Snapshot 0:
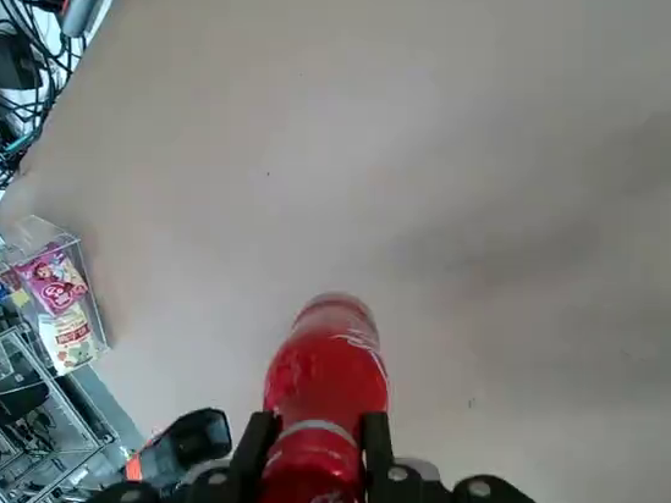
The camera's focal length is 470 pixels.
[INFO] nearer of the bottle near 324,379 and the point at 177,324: bottle near 324,379
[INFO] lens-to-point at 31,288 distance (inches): 39.3
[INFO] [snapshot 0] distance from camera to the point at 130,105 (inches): 28.2
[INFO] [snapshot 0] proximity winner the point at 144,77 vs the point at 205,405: point at 144,77
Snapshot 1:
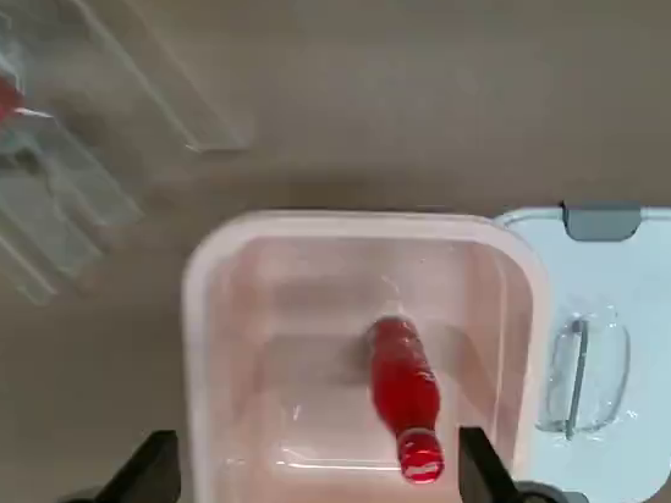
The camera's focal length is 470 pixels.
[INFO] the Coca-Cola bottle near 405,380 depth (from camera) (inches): 13.8
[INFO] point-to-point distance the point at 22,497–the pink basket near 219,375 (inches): 13.9
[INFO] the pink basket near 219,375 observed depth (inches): 13.6
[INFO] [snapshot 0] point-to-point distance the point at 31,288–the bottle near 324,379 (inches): 41.2
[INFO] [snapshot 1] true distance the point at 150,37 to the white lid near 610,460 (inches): 23.6
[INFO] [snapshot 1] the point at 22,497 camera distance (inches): 20.2
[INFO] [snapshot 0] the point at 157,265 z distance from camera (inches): 34.2
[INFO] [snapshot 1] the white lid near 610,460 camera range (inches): 18.8
